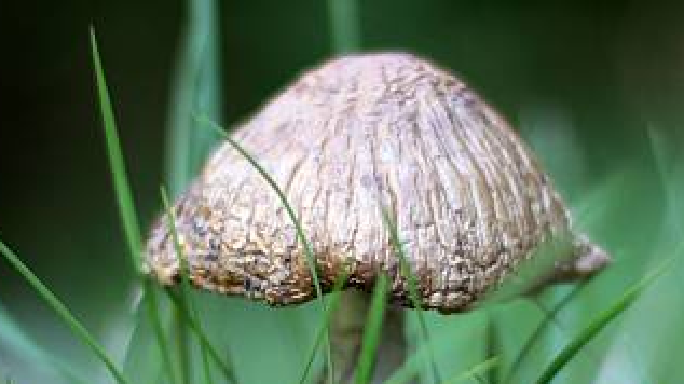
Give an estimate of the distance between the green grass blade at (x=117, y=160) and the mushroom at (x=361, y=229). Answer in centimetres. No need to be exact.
4cm.
